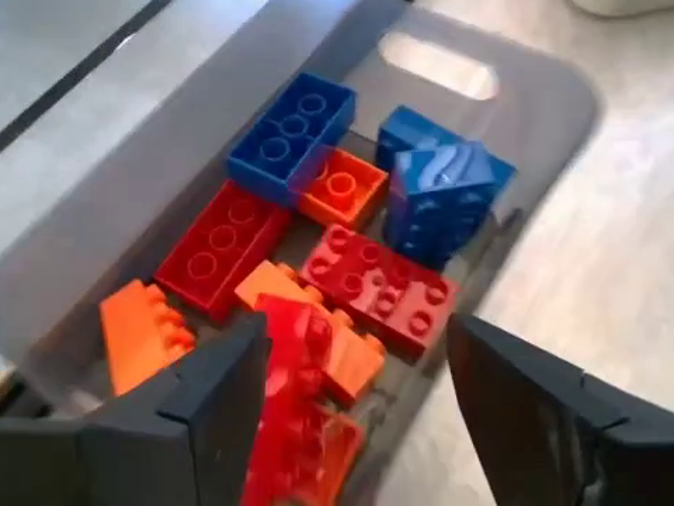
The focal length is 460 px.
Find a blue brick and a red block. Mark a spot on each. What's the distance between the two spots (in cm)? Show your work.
Blue brick: pixel (275, 159), depth ≈ 20.0 cm
Red block: pixel (229, 241), depth ≈ 21.0 cm
Difference in the image plane ≈ 4.2 cm
Depth difference = 21.0 - 20.0 = 1.0 cm
Straight-line distance = √(difference in the image plane² + depth difference²) = √(4.2² + 1.0²) = 4.3 cm
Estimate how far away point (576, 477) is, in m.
0.059
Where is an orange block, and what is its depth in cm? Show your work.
Pixel: (337, 201)
Opposite edges: (323, 224), (363, 161)
Span in the image = √((363 - 323)² + (224 - 161)²) = 75 px
Real span ≈ 3.6 cm
Distance from the camera = focal length × real span / span in the image = 460 × 3.6 / 75 = 22.1 cm
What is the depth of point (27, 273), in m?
0.150
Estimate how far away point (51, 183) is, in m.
1.156
